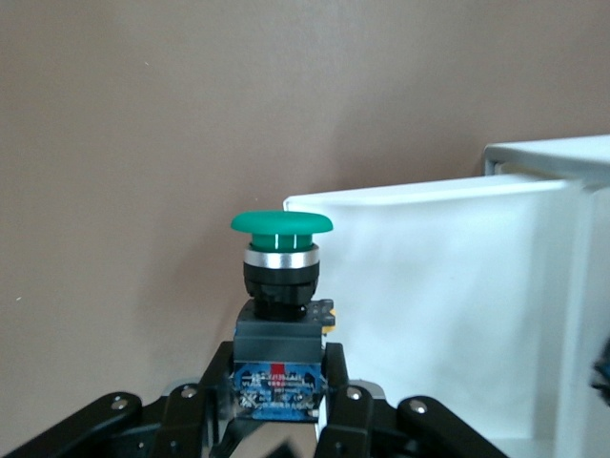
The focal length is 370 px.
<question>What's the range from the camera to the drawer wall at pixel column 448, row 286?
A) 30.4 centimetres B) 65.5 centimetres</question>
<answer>A</answer>
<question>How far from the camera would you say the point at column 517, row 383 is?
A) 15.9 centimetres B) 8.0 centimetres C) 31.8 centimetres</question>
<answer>C</answer>
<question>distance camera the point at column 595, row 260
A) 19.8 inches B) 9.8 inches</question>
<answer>B</answer>
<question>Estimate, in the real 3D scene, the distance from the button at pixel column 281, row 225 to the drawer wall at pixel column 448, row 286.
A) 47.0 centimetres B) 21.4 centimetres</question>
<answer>B</answer>
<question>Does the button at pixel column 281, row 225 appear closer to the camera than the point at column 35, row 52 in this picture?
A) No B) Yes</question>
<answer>B</answer>
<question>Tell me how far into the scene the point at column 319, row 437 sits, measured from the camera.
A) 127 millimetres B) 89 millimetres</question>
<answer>B</answer>
